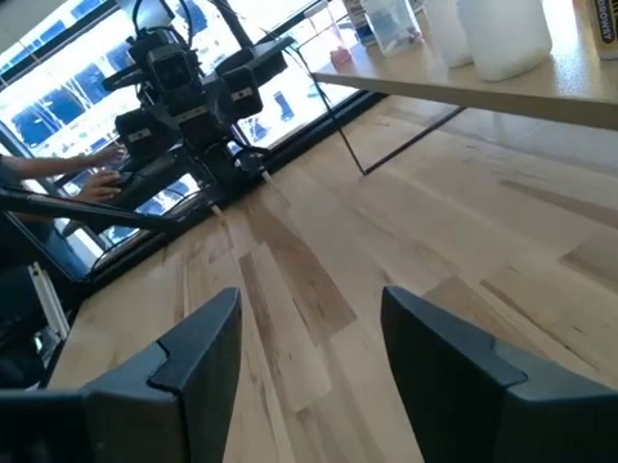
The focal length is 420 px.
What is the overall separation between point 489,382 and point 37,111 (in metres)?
3.395

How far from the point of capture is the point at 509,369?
0.066m

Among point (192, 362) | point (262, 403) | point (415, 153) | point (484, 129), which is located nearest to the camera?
point (192, 362)

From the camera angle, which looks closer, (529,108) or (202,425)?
(202,425)

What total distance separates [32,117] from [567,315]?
10.978 ft

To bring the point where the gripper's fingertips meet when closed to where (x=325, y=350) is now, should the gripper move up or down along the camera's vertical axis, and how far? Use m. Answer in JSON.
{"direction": "down", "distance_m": 0.079}

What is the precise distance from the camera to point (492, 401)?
6.3cm

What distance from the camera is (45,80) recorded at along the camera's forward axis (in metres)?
2.683

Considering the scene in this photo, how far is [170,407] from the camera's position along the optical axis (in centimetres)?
5.2

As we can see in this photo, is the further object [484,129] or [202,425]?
[484,129]

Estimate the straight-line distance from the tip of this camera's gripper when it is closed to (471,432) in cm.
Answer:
4.9

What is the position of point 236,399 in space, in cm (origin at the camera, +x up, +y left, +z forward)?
(-14.2, 6.2, 34.8)

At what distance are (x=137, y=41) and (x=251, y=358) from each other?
446 mm

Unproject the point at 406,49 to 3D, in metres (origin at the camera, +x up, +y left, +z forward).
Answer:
(0.152, -0.081, 0.355)

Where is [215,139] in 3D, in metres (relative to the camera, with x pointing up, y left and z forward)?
(0.158, 0.161, 0.707)

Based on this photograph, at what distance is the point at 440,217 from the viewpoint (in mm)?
408

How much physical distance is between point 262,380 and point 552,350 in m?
0.215

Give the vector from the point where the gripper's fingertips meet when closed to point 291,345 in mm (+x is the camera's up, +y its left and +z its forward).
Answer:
(-82, 18, 259)

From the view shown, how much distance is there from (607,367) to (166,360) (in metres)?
0.256

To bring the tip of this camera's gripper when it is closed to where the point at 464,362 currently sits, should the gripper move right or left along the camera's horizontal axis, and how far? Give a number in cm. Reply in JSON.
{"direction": "right", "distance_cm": 2.3}

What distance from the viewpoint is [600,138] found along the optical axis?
0.385 metres

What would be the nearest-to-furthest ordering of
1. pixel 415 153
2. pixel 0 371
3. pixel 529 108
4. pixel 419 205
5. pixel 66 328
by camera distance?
pixel 529 108 → pixel 419 205 → pixel 415 153 → pixel 66 328 → pixel 0 371

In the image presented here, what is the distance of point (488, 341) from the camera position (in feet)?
0.249

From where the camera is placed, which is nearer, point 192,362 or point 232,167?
point 192,362

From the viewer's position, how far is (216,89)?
1.813 ft

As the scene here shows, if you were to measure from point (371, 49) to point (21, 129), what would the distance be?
315.8 cm

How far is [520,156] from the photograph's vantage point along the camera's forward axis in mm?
422
